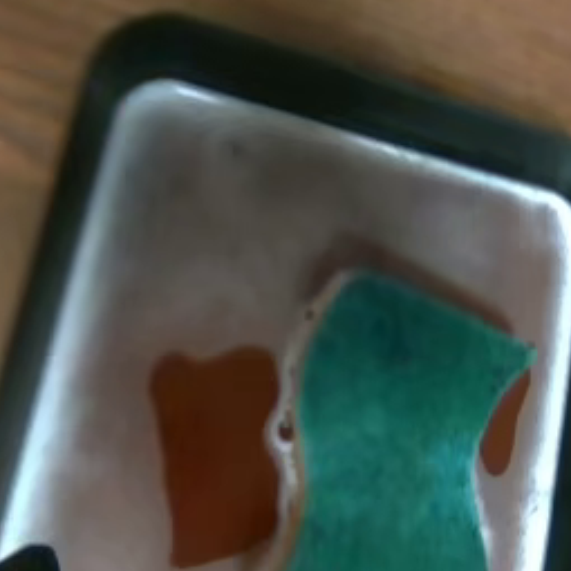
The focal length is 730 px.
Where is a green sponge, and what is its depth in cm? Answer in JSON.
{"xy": [386, 487], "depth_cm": 22.6}
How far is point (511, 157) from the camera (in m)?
0.26
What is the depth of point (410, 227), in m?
0.26
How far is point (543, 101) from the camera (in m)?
0.30
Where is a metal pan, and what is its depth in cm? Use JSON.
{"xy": [104, 307], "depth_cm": 22.9}
